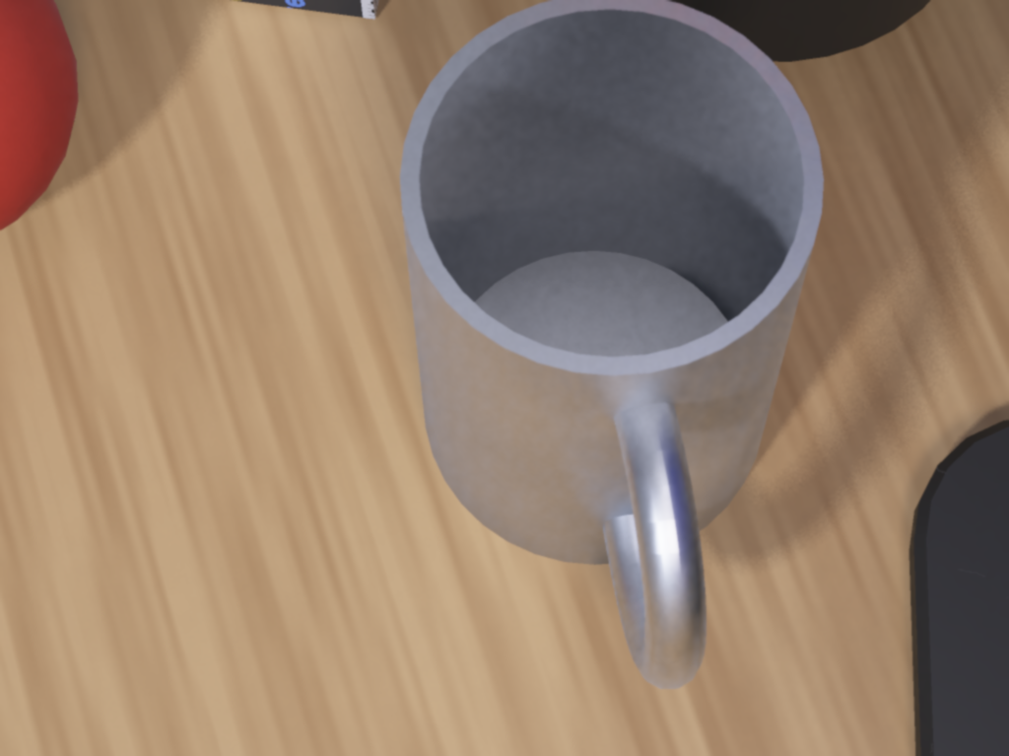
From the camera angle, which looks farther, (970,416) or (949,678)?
(970,416)

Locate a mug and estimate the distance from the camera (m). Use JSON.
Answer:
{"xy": [612, 249], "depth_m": 0.480}

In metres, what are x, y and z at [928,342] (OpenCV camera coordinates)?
(0.082, -0.007, 0.478)

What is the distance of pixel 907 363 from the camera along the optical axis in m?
0.476

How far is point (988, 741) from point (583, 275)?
118 millimetres

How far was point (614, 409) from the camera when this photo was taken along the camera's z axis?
15.13 inches

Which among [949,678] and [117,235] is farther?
[117,235]

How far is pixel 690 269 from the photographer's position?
1.552ft

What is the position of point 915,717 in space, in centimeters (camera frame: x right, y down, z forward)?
(7.5, 6.2, 44.8)

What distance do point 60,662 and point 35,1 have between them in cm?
12.3

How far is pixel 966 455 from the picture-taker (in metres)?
0.459

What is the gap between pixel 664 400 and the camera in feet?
1.258

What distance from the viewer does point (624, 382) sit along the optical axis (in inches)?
14.70

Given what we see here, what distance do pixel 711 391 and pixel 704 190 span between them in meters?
0.063

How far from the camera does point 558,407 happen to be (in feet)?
1.267

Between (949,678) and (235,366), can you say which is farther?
(235,366)

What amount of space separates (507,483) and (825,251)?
93 millimetres

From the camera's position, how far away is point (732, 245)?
447 millimetres
